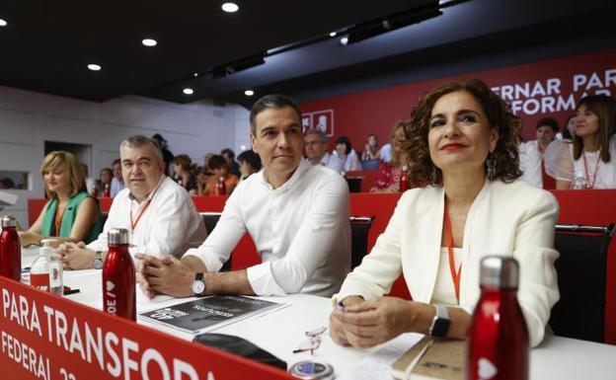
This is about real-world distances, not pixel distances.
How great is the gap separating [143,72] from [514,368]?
7834mm

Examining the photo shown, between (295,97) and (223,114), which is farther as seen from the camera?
(223,114)

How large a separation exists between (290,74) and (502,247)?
787 centimetres

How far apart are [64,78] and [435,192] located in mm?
8087

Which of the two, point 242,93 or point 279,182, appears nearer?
point 279,182

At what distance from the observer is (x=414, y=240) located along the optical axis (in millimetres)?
1339

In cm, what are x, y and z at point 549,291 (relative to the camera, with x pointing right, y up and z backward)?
(56, -24, -100)

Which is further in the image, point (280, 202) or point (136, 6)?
point (136, 6)

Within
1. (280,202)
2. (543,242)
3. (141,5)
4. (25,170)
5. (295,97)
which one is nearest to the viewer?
(543,242)

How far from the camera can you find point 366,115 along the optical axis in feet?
29.1

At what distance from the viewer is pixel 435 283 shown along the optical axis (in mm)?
1271

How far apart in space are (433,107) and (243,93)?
9120 millimetres

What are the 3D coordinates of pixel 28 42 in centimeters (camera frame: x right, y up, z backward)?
(-381, 200, -584)

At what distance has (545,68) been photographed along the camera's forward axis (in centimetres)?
686

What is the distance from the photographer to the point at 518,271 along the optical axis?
1.58ft

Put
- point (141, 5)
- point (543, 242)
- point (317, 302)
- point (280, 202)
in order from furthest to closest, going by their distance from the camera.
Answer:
point (141, 5) → point (280, 202) → point (317, 302) → point (543, 242)

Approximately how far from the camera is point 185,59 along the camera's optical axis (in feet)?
22.3

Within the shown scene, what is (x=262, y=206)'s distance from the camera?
1.97m

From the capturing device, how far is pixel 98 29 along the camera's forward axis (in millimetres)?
5395

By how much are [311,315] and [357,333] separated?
1.01ft

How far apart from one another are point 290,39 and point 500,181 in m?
5.20

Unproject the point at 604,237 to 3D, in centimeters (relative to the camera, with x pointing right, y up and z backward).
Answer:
(82, -13, -119)

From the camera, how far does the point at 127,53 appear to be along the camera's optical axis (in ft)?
20.9
